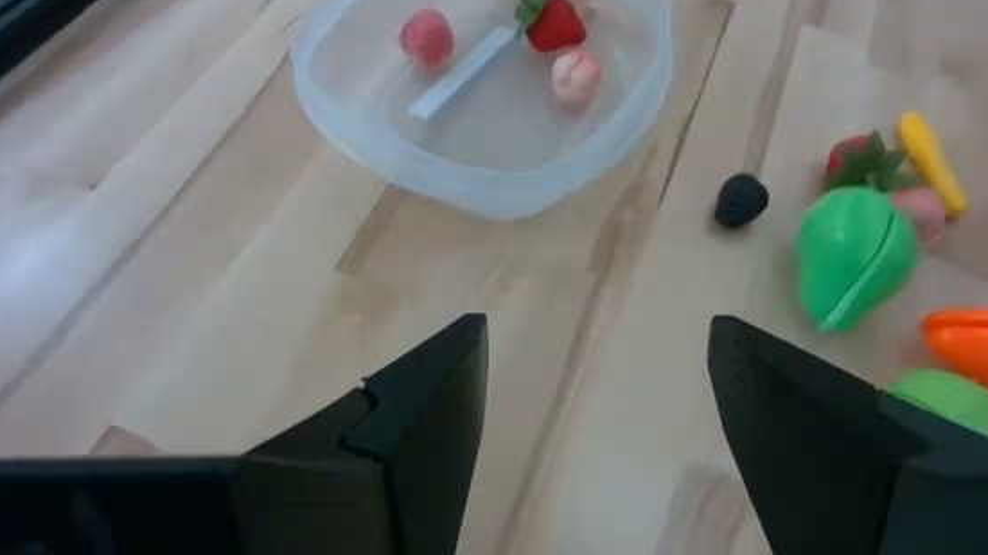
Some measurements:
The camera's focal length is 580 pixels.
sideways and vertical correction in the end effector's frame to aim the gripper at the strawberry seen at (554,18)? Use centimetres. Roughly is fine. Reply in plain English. In the end effector's frame, pointing the fingers straight at the strawberry seen at (554,18) calls for a shift of 1 cm left and 6 cm up.
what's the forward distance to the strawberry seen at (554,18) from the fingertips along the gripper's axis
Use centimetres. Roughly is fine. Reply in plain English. Along where the gripper points, the separation between its tips and the strawberry seen at (554,18) is 24 cm.
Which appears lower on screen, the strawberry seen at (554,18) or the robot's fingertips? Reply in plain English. The robot's fingertips are lower in the photo.
